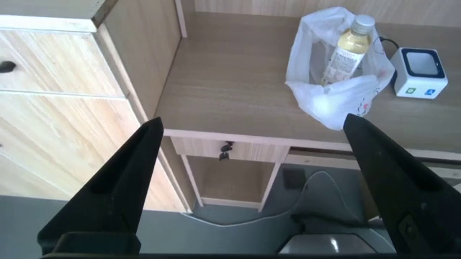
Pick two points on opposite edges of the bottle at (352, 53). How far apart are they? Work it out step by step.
Physical span: about 5.9 cm
Endpoints: (336, 46), (362, 58)
Span in the image = sqrt((362 - 336)^2 + (58 - 46)^2) = 29 px
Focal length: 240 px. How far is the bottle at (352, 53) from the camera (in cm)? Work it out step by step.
Depth = focal length * physical span / span in the image = 240 * 5.9 / 29 = 48.8 cm
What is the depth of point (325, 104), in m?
0.462
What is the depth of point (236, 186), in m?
1.097
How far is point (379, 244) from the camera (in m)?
1.067
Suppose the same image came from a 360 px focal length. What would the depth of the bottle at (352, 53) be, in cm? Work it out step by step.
Depth = focal length * physical span / span in the image = 360 * 5.9 / 29 = 73.2 cm
